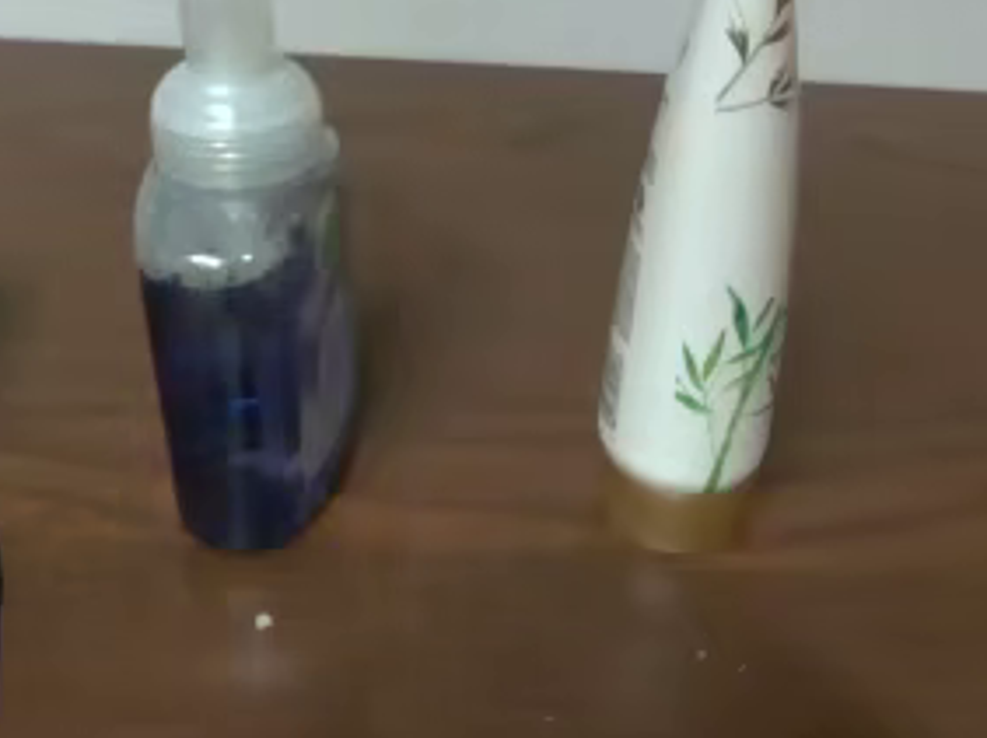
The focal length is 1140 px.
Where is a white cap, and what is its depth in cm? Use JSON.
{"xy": [239, 138], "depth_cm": 27.1}
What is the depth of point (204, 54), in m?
0.268
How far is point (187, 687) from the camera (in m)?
0.278
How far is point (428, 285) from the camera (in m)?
0.434
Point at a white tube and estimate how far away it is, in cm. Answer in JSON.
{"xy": [698, 327], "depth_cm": 27.8}
